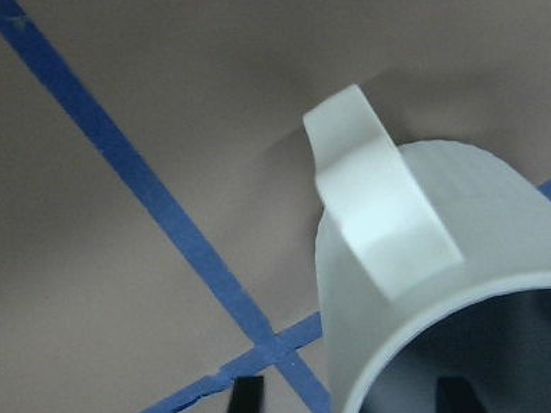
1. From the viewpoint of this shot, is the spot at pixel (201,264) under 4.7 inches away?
nope
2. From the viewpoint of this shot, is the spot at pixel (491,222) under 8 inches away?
yep
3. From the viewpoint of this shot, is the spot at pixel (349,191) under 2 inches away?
nope
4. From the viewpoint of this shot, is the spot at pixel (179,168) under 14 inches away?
yep
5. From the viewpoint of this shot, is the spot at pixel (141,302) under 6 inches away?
nope
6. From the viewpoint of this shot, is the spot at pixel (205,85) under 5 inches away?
nope
